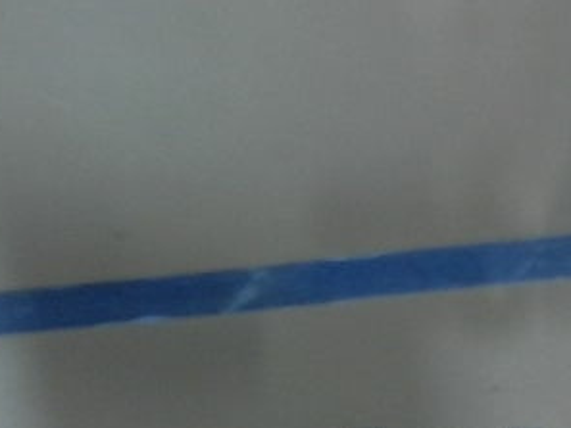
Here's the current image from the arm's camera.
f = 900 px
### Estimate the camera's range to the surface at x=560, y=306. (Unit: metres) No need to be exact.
About 0.20 m.

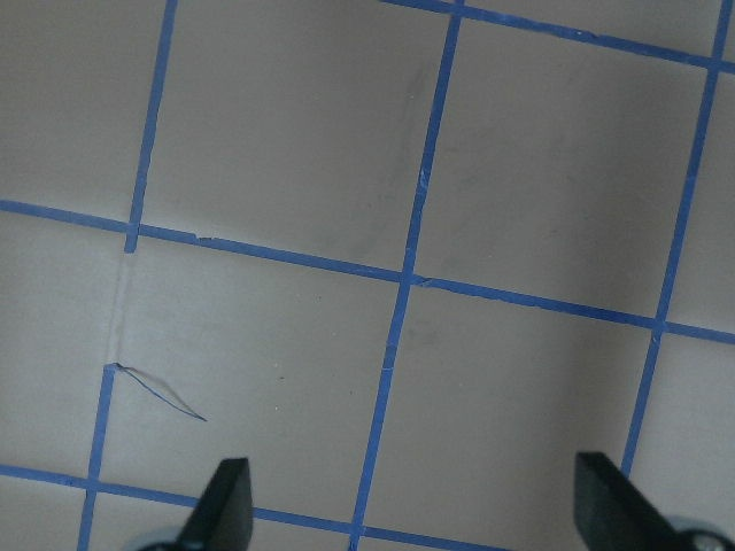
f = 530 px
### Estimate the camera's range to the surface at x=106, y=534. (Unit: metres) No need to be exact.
About 0.49 m.

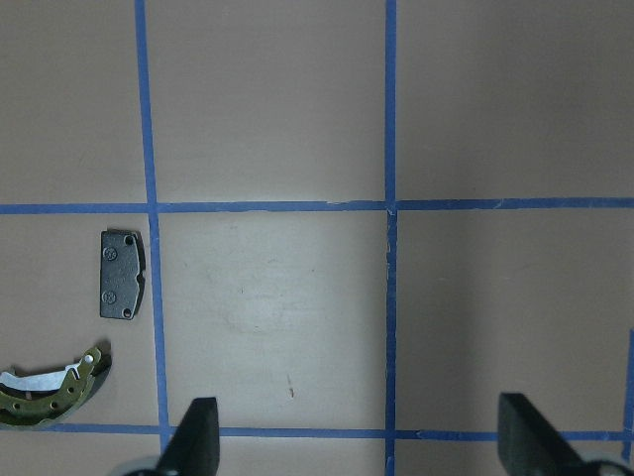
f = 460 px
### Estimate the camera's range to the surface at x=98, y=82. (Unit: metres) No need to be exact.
About 0.44 m.

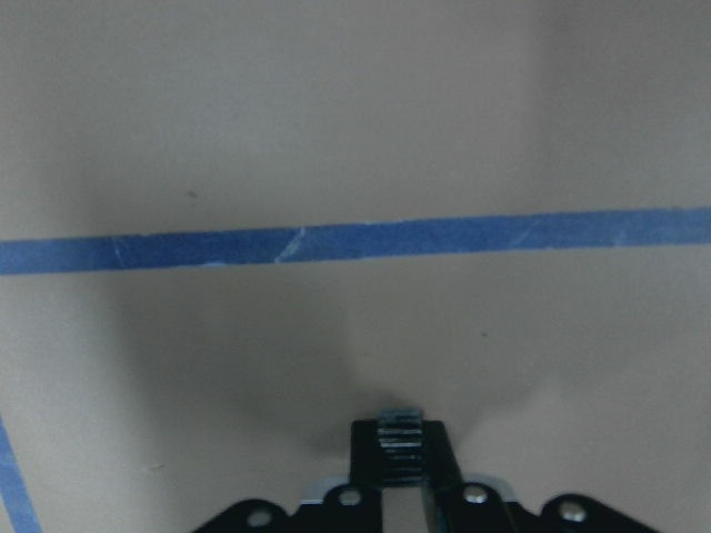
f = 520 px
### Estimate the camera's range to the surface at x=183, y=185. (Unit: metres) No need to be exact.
About 0.14 m.

